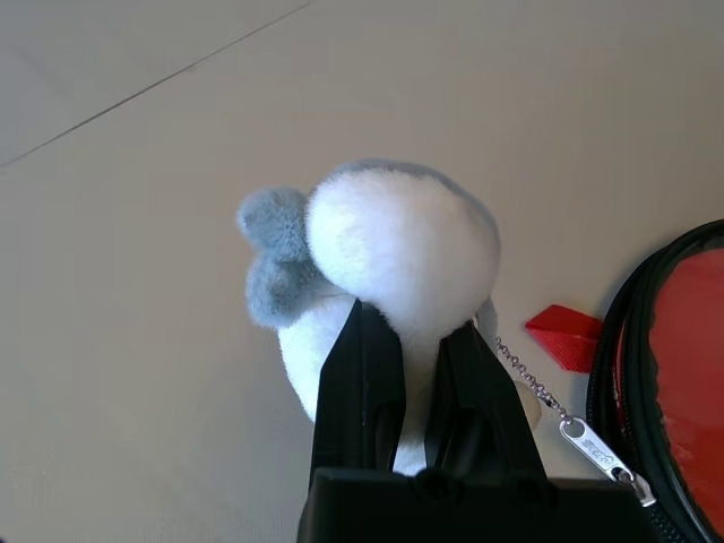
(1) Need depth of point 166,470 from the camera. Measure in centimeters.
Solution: 17.8 centimeters
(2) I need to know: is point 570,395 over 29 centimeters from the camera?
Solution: no
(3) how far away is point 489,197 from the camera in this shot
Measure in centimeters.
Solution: 22.2 centimeters
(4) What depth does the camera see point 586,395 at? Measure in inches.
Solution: 7.0 inches
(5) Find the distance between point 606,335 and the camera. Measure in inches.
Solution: 7.1 inches
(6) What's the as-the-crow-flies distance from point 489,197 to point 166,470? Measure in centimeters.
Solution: 18.8 centimeters
